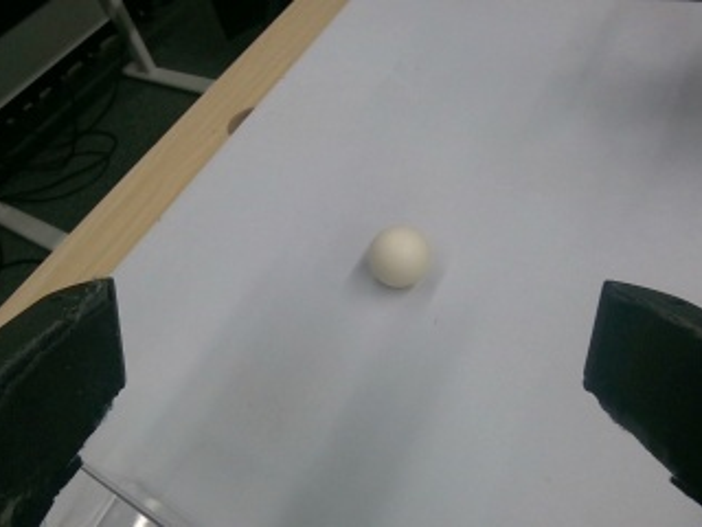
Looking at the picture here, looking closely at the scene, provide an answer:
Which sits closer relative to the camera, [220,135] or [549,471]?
[549,471]

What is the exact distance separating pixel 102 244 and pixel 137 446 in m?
0.206

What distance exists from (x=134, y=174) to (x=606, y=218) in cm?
42.0

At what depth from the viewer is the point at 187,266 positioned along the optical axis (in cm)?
36.6

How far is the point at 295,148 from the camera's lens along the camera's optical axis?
0.424m

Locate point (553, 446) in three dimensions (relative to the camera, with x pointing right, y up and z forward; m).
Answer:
(0.109, -0.099, 0.265)

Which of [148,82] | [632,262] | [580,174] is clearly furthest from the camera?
[148,82]

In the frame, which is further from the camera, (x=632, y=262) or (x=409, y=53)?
(x=409, y=53)

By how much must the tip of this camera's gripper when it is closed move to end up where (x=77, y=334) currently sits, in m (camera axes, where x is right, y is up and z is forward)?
(-0.043, -0.004, -0.042)

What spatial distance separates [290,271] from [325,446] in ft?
0.421

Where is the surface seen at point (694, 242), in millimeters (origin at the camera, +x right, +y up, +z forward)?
(220, 13, 323)

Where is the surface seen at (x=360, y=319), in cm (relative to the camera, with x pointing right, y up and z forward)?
(0.6, -3.7, 32.2)

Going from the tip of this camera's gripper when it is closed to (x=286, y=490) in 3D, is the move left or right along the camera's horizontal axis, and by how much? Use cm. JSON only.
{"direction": "left", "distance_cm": 3.7}

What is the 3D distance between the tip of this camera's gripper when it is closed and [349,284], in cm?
22.4

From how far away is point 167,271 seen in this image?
0.366 m

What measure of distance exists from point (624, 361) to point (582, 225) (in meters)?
0.298

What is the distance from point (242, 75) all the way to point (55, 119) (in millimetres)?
1611

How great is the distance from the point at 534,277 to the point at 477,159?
11.4 centimetres

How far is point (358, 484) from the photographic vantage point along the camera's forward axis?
0.265m

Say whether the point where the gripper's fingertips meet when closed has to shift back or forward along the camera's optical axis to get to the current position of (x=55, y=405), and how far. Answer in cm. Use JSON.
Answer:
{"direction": "back", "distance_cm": 4.8}

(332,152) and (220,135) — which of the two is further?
(220,135)

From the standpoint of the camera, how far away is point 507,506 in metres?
0.252

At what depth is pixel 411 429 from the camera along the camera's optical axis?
27.9cm

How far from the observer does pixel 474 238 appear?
0.347 m

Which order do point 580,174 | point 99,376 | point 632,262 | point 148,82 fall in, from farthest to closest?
point 148,82, point 580,174, point 632,262, point 99,376

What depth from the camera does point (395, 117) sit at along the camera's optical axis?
1.404 feet

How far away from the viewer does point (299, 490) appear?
0.267 meters
